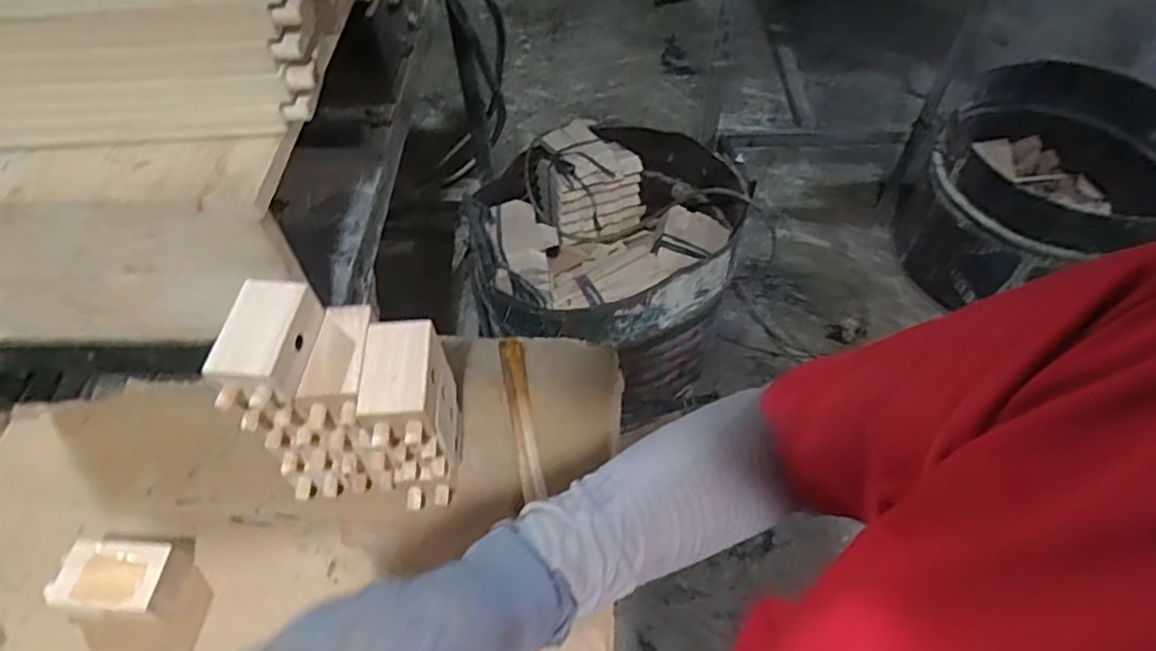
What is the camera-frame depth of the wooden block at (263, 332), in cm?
48.8
